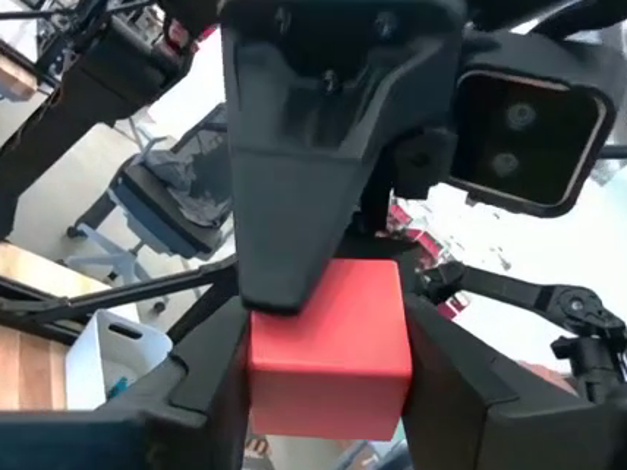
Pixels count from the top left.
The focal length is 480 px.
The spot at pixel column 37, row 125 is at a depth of 43.6 centimeters.
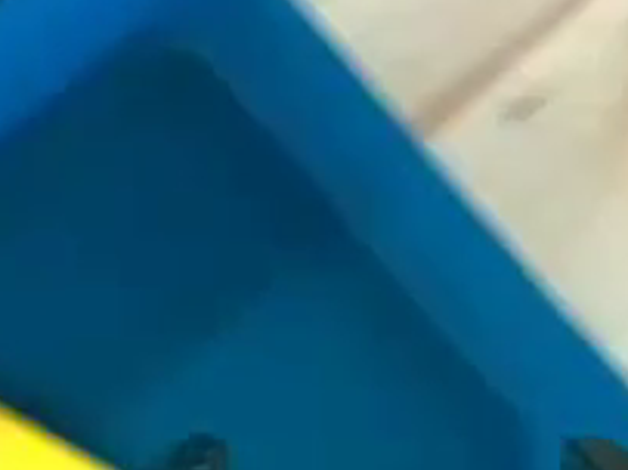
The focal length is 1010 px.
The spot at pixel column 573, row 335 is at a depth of 22.5 centimeters.
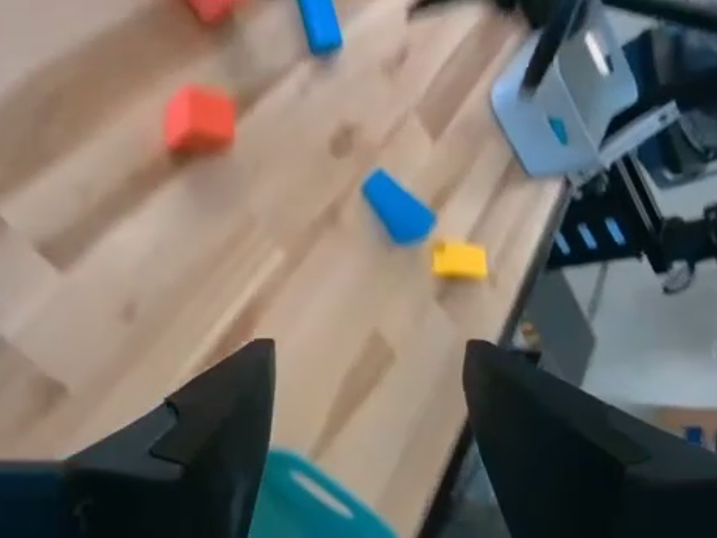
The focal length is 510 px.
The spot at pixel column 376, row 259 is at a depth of 41.3 centimeters.
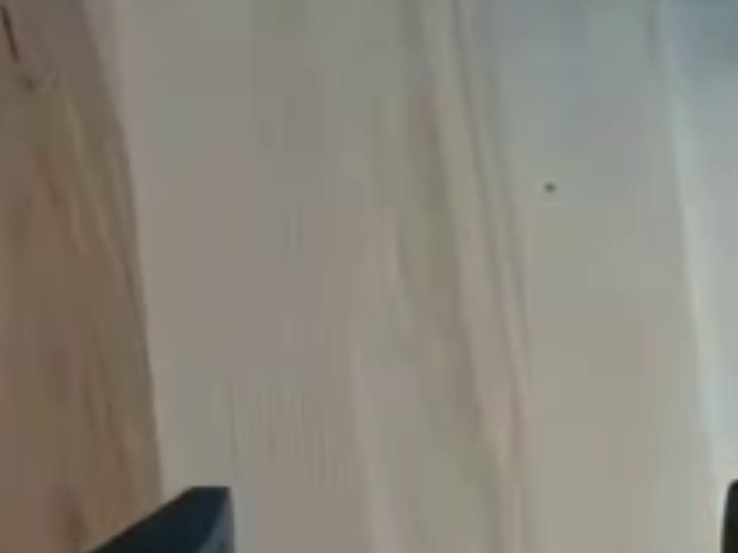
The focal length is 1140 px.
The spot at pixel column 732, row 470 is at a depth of 28.2 centimeters.
